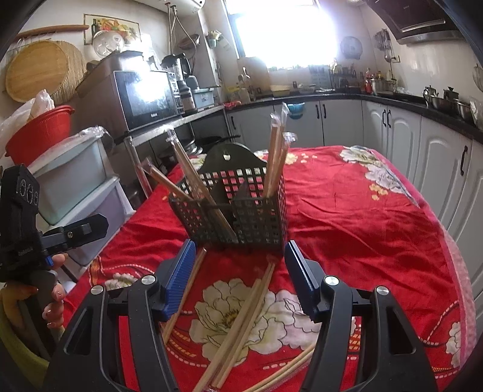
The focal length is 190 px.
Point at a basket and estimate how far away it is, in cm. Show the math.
Location: (232, 173)
Edge pixels: (225, 244), (234, 142)
Size in the image = sqrt((234 - 225)^2 + (244 - 142)^2) = 102 px
Real size ≈ 16.8 cm
Depth = focal length * real size / size in the image = 190 * 16.8 / 102 = 31.3 cm
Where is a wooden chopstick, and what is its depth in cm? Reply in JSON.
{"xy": [168, 327], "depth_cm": 19.6}
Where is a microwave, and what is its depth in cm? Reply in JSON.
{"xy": [128, 101], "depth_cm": 53.5}
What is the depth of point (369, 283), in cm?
18.2
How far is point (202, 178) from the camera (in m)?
0.334
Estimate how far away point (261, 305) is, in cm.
20.9
